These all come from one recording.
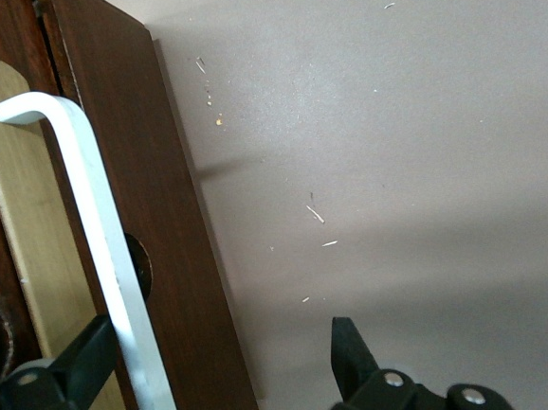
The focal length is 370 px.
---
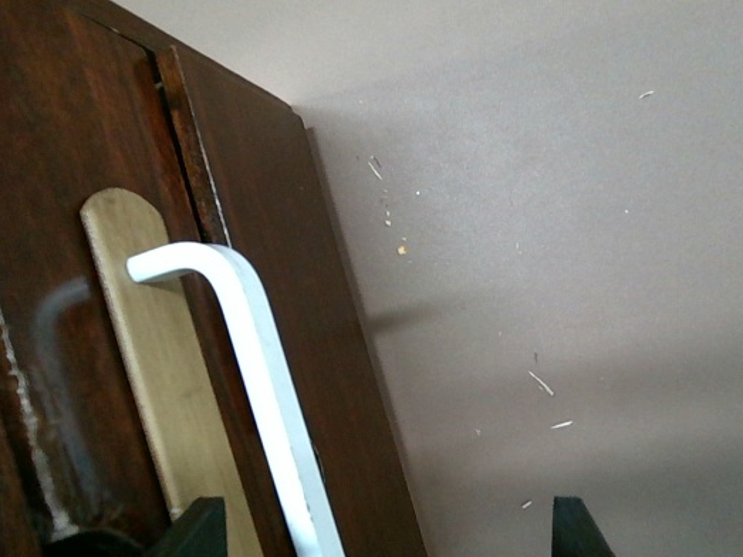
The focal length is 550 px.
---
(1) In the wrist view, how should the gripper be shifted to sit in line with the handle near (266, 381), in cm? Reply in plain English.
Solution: 3.1 cm left and 4.3 cm up to line up with the handle near (266, 381).
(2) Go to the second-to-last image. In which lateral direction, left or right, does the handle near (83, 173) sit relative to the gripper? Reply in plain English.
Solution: Pretty sure it's left.
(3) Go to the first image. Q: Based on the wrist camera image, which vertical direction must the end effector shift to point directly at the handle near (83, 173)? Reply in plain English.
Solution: Shift up, then it points at the handle near (83, 173).
